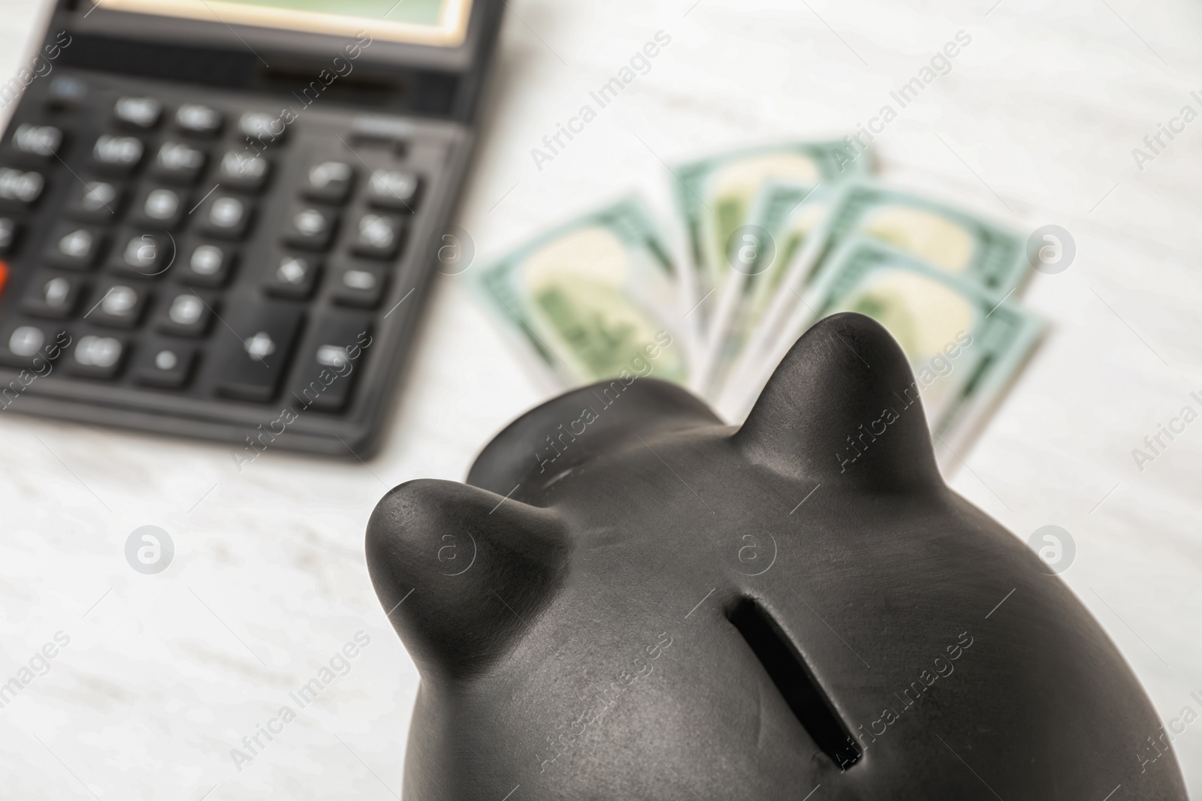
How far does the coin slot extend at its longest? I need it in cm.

Around 3.6 centimeters

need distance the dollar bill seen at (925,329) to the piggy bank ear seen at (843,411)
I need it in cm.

Around 15.8 centimeters

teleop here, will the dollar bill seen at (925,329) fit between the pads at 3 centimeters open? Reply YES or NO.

NO

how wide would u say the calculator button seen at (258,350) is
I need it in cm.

Around 1.9 centimeters

